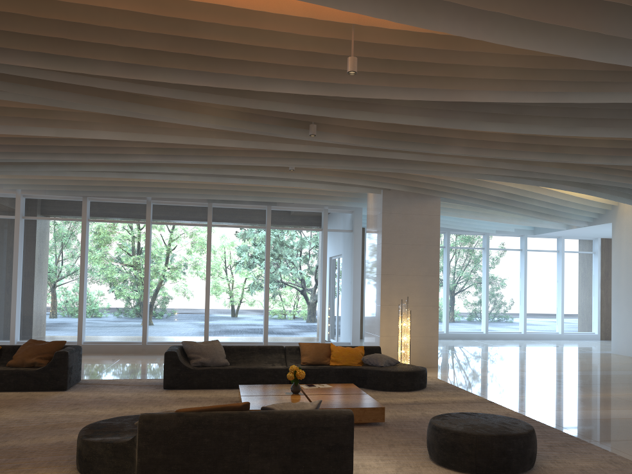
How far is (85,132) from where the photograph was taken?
7.76 metres

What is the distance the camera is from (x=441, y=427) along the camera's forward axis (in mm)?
4953

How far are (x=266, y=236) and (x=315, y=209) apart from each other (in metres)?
1.37

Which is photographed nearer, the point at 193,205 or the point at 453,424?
the point at 453,424

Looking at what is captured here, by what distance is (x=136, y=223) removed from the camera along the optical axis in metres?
13.3

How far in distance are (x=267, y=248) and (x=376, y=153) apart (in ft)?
19.0

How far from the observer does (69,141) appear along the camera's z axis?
8915mm

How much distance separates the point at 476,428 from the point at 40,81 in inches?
217

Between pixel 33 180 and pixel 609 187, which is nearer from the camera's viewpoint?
pixel 609 187

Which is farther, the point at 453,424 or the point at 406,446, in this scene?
the point at 406,446

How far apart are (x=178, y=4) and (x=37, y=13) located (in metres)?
1.13

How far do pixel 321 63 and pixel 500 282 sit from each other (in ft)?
49.2

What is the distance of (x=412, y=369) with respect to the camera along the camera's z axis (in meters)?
8.76

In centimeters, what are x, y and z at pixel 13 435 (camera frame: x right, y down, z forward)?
(-305, 201, 574)

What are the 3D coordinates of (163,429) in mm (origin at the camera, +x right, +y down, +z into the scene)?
(-1144, 1443, 4230)

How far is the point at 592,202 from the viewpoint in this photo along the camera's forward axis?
14.6m

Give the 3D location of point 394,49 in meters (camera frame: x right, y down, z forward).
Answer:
(0.74, -1.77, 5.48)

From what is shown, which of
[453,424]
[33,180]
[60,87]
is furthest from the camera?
[33,180]

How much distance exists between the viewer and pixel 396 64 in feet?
18.4

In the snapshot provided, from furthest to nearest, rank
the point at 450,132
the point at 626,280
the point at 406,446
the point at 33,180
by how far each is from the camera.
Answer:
the point at 626,280 > the point at 33,180 > the point at 450,132 > the point at 406,446

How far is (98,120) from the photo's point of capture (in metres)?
7.59

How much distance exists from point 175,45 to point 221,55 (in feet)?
1.35

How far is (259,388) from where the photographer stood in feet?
24.4
